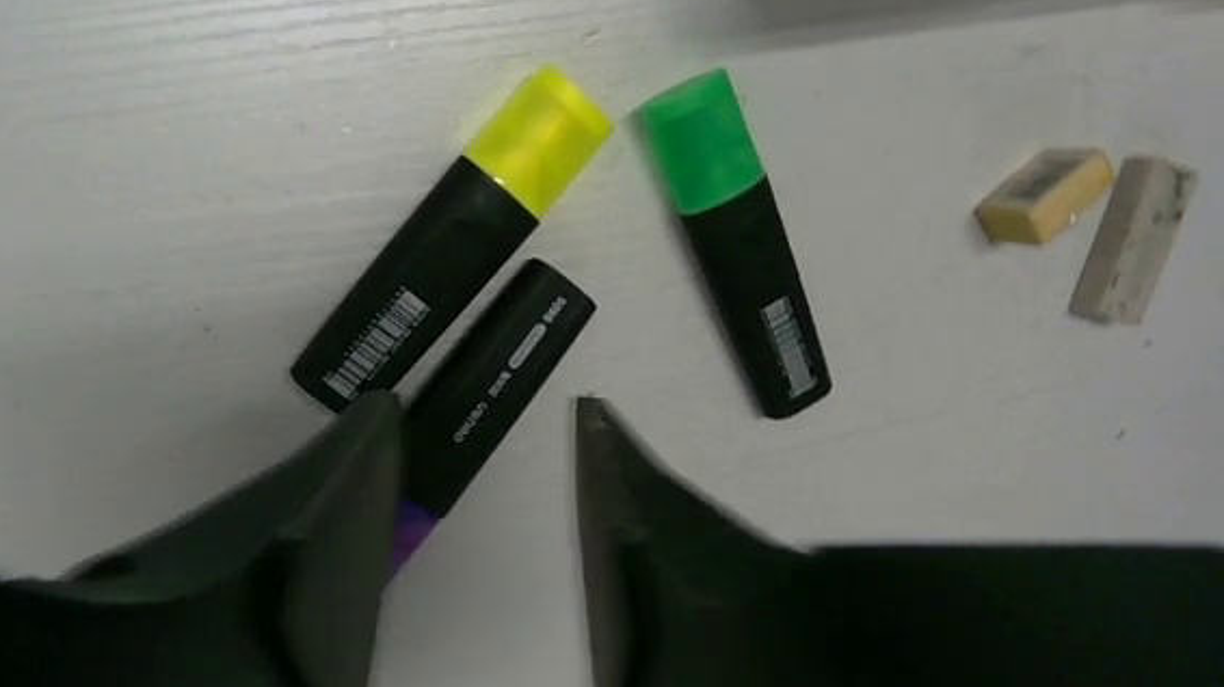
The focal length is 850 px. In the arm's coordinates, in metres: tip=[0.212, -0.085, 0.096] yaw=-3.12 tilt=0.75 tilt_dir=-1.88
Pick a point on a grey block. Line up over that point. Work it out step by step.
Grey block: at (1132, 238)
Going straight down, the gripper lands at: (414, 333)
Gap right in the image ~ 0.236 m
Gap up in the image ~ 0.019 m
Image right, in the arm's axes = (cos(yaw), sin(yaw)) = (cos(-3.12), sin(-3.12)) = (-1.000, -0.022)
Image up, in the arm's axes = (-sin(yaw), cos(yaw)) = (0.022, -1.000)
Move = gap right * image right + gap up * image up = 0.236 * (-1.000, -0.022) + 0.019 * (0.022, -1.000) = (-0.236, -0.024) m
Goal = tip + move = (0.212, -0.085) + (-0.236, -0.024) = (-0.024, -0.109) m
Distance to move = sqrt((-0.236)**2 + (-0.024)**2) = 0.237 m
Lined up to begin with (within 0.02 m)? 0.237 >= 0.02, so no
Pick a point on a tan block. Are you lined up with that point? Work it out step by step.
Tan block: at (1047, 195)
Going straight down, the gripper lands at: (414, 333)
Gap right in the image ~ 0.190 m
Gap up in the image ~ 0.034 m
Image right, in the arm's axes = (cos(yaw), sin(yaw)) = (cos(-3.12), sin(-3.12)) = (-1.000, -0.022)
Image up, in the arm's axes = (-sin(yaw), cos(yaw)) = (0.022, -1.000)
Move = gap right * image right + gap up * image up = 0.190 * (-1.000, -0.022) + 0.034 * (0.022, -1.000) = (-0.189, -0.038) m
Goal = tip + move = (0.212, -0.085) + (-0.189, -0.038) = (0.023, -0.123) m
Distance to move = sqrt((-0.189)**2 + (-0.038)**2) = 0.193 m
Lined up (within 0.02 m)? 0.193 >= 0.02, so no
